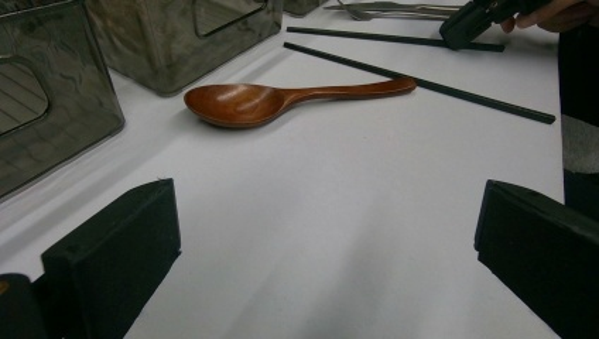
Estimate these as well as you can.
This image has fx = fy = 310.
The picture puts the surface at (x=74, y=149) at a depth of 17 cm.
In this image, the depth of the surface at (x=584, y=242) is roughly 6 cm.
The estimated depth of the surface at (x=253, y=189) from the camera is 18 cm.
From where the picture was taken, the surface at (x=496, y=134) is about 24 cm away.
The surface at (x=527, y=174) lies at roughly 21 cm from the camera.
